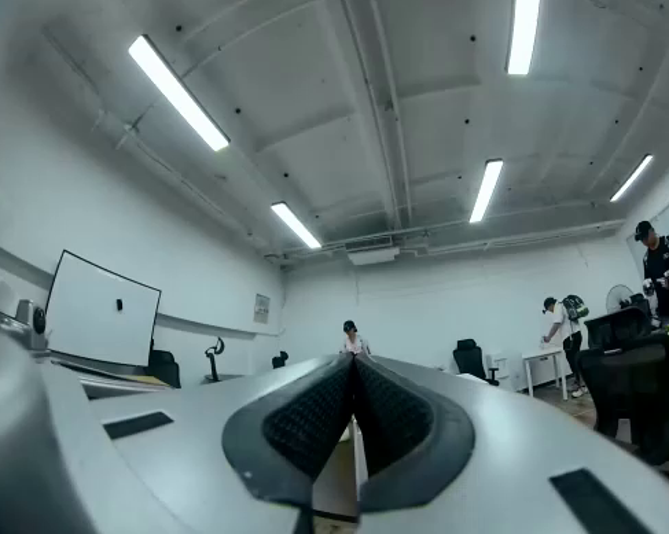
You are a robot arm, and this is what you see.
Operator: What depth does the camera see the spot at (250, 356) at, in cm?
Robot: 373.6 centimetres.
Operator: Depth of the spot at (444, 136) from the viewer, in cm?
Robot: 225.1 centimetres.
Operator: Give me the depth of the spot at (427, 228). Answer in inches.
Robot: 121.8 inches.
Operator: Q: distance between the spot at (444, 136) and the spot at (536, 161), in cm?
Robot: 190.8 centimetres.
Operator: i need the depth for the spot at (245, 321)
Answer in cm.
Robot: 370.8 centimetres.
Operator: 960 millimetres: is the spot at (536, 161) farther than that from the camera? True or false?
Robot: True.
